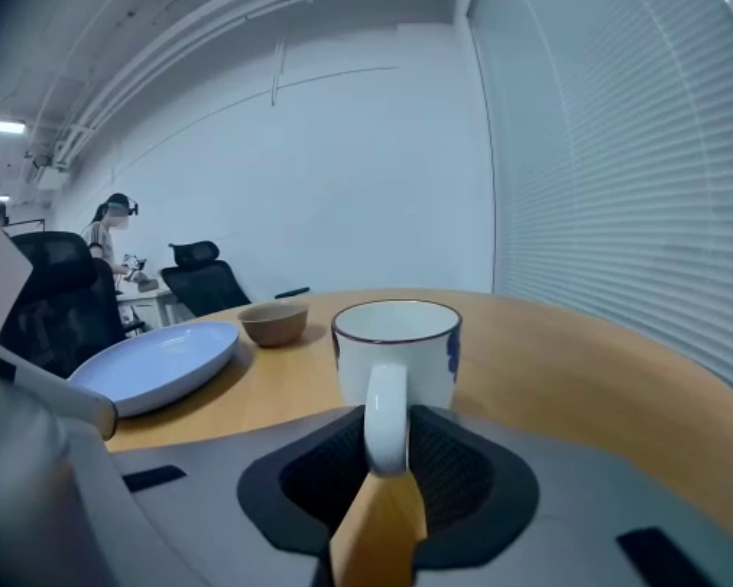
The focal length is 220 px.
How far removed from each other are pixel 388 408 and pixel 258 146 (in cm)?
183.5

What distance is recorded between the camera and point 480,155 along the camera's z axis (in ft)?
3.09

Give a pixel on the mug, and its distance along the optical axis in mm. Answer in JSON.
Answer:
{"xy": [399, 347], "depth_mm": 102}

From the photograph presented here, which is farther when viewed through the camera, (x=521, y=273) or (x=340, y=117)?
(x=340, y=117)

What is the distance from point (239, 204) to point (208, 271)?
0.53m

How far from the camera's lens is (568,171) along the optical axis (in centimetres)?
42.2

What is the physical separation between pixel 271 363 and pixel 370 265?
1137 mm

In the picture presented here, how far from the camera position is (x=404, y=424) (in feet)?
0.28

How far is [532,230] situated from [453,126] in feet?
3.13

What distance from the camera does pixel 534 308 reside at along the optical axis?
38.3 cm

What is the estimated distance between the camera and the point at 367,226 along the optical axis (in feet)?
4.34

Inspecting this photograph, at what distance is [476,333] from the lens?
11.90 inches

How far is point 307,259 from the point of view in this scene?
1.42 metres

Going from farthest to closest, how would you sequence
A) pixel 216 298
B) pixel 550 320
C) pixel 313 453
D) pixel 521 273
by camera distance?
1. pixel 216 298
2. pixel 521 273
3. pixel 550 320
4. pixel 313 453

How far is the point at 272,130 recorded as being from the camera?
1.30m

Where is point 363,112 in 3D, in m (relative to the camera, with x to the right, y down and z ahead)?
(-0.048, -1.176, 1.193)

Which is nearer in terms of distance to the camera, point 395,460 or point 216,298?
point 395,460

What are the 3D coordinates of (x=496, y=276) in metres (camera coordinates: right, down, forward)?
(0.650, -0.086, 0.981)
